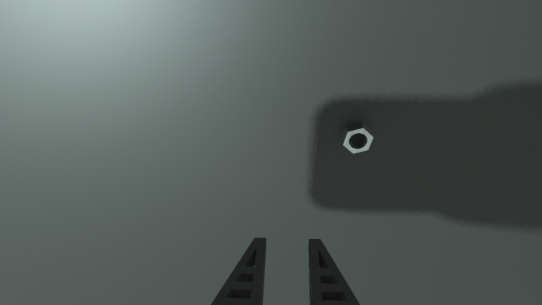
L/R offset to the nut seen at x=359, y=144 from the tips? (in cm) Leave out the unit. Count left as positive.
-3.5
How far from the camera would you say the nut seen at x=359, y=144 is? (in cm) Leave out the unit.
20.4
